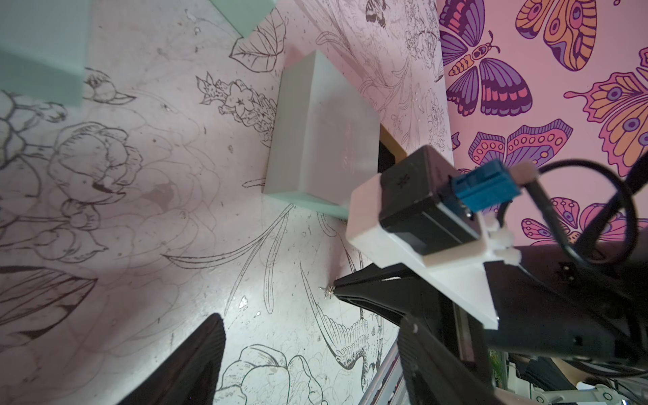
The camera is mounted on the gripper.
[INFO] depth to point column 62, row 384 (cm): 8.6
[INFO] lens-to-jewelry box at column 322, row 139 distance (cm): 14.8
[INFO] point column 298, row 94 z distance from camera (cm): 15.2
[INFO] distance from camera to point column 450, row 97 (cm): 59.7
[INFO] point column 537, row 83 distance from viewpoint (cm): 48.6
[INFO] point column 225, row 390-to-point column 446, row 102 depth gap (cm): 43.1
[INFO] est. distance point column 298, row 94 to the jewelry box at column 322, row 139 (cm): 3.3
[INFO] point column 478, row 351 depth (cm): 11.3
